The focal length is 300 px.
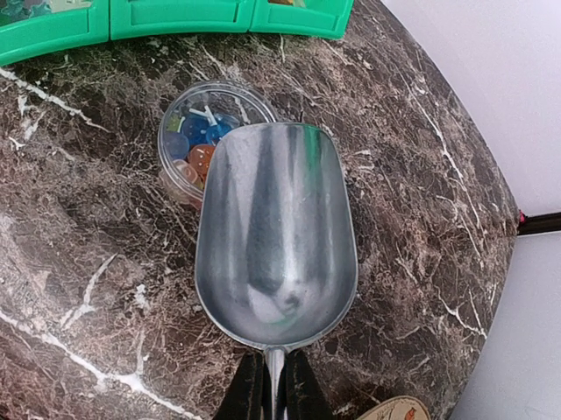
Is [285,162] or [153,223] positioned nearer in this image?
[285,162]

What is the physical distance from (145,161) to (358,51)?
29.4cm

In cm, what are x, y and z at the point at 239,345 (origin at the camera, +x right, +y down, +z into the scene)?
(-2.7, 11.0, 22.7)

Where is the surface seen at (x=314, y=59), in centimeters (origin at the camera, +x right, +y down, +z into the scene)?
(4.7, -16.9, 30.5)

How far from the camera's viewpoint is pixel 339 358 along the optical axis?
10.32 inches

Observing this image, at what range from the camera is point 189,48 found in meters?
0.247

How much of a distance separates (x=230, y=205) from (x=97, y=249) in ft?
0.456

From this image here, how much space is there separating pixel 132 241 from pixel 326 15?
27.6 cm

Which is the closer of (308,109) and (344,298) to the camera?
(344,298)

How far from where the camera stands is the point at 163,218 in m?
0.218

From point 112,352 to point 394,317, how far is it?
0.278m

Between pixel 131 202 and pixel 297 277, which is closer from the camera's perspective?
pixel 297 277

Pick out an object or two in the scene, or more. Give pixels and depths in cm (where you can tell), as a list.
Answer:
- scoop (276,236): 11.3 cm
- clear round cup (171,131)

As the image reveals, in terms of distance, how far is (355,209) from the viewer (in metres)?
0.294

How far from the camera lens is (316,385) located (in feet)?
0.228

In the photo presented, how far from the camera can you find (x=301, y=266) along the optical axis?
0.356 feet

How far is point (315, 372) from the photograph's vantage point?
249mm

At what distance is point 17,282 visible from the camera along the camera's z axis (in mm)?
162
